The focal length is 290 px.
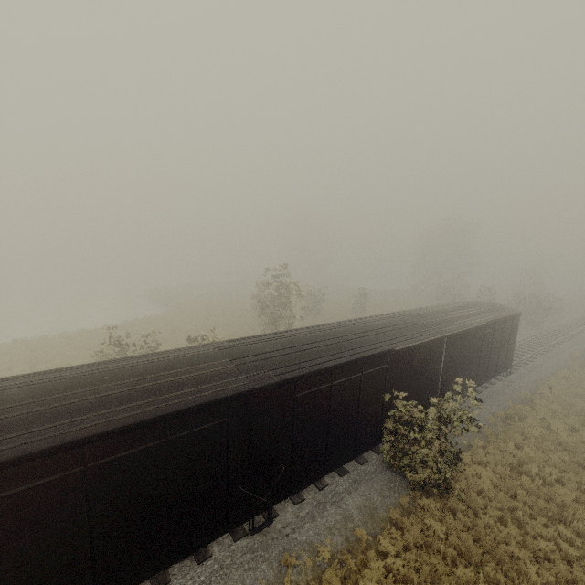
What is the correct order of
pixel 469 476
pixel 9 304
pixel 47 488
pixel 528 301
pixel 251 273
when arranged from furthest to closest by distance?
pixel 251 273 → pixel 9 304 → pixel 528 301 → pixel 469 476 → pixel 47 488

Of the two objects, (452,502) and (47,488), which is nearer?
(47,488)

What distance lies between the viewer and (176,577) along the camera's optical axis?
7180 mm

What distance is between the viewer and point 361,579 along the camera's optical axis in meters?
7.75

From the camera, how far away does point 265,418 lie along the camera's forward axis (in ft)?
24.0

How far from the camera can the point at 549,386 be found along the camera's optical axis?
773 inches

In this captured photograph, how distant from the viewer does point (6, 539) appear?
4.60m

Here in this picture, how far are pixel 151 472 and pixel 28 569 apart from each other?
6.91 feet

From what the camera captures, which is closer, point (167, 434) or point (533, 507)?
point (167, 434)

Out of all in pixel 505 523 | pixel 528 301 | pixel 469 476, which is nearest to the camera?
pixel 505 523

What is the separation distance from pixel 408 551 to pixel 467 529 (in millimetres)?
2300

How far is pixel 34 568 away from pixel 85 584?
1070 millimetres

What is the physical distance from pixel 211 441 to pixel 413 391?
27.1 ft

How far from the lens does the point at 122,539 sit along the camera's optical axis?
5.69 meters

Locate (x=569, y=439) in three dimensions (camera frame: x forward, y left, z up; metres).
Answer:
(13.59, -12.89, -6.82)

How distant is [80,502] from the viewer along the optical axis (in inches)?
202

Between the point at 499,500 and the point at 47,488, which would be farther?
the point at 499,500

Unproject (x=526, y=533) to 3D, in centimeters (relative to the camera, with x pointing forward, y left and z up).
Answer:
(942, -755, -776)

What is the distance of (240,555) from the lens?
7797mm

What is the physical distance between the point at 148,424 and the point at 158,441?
481mm
